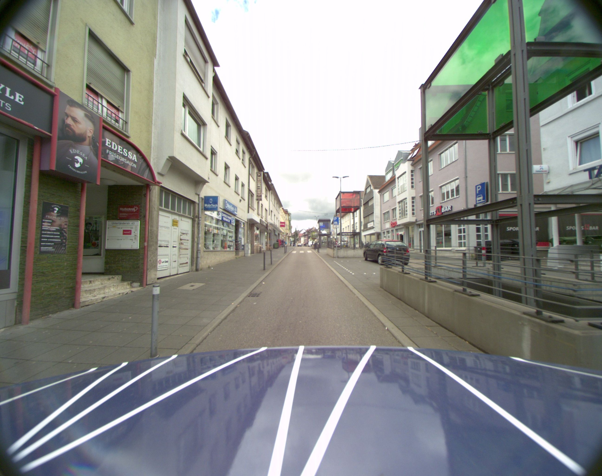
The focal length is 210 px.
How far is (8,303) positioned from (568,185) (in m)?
18.6

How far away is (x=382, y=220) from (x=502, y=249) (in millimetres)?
19099

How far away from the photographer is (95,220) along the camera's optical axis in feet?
20.0

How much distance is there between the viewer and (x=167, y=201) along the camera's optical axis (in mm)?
7558

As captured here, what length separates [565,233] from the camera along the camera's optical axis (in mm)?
15558

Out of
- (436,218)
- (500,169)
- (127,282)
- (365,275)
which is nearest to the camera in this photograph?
(127,282)

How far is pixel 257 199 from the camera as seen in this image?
70.4 feet

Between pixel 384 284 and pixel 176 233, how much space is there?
756 cm

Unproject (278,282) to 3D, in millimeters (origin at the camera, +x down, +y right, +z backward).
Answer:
(1676, -924, -8347)

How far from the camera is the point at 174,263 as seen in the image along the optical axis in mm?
7970

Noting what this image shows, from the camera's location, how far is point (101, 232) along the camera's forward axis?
20.6 ft

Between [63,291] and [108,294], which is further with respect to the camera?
[108,294]

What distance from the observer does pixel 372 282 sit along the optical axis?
7.62 metres

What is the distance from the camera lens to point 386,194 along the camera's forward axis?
3311cm

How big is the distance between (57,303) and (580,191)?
1738 centimetres

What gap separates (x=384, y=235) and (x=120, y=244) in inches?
1283

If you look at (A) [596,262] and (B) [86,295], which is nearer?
(A) [596,262]

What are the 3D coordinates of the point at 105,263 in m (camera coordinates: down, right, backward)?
(0.65, -5.59, -6.00)

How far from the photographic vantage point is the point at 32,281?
3.68 m

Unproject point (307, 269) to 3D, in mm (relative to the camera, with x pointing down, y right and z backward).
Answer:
(1591, 276, -11738)

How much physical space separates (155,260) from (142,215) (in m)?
1.64

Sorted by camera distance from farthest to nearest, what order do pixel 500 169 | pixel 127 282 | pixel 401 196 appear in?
pixel 401 196 → pixel 500 169 → pixel 127 282

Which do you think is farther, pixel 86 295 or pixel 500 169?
pixel 500 169
